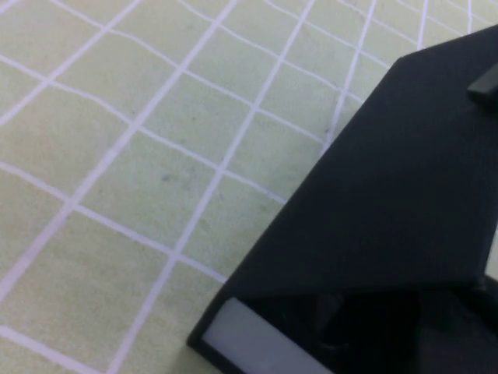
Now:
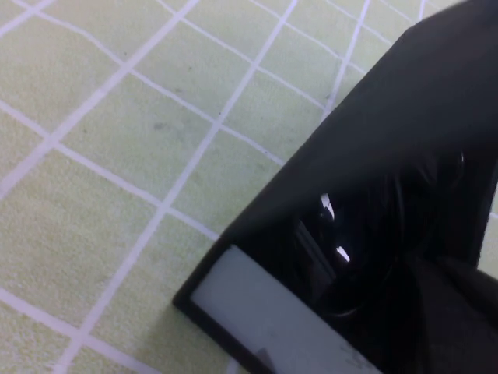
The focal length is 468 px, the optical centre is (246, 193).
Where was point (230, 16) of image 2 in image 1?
[230, 62]
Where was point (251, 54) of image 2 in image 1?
[251, 97]
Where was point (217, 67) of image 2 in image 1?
[219, 114]
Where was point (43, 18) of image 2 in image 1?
[59, 88]
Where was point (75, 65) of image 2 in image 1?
[89, 130]
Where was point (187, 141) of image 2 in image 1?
[194, 189]
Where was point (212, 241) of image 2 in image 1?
[219, 284]
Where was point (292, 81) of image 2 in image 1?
[290, 118]
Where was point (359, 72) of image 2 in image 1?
[357, 102]
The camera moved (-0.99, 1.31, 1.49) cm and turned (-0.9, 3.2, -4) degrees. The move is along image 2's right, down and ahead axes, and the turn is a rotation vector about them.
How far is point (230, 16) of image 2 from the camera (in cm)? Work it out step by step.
In image 1: (230, 62)
Lens distortion: small
Corrected for the turn = (230, 62) rotated by (0.9, -3.2, 4) degrees = (213, 52)
Disparity in y = 52 - 16 = 36 px
Pixels from centre = 52 - 193 = -141 px
Depth = (focal length * move down - pixels from centre * move ahead) / disparity = (468 * 1.31 - (-141) * 1.49) / 36 = (613.08 - (-210.09)) / 36 = 823.17 / 36 = 22.9 cm
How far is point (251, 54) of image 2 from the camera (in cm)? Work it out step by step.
In image 1: (251, 97)
Lens distortion: small
Corrected for the turn = (251, 97) rotated by (0.9, -3.2, 4) degrees = (232, 89)
Disparity in y = 89 - 54 = 35 px
Pixels from centre = 89 - 193 = -104 px
Depth = (focal length * move down - pixels from centre * move ahead) / disparity = (468 * 1.31 - (-104) * 1.49) / 35 = (613.08 - (-154.96)) / 35 = 768.04 / 35 = 21.9 cm
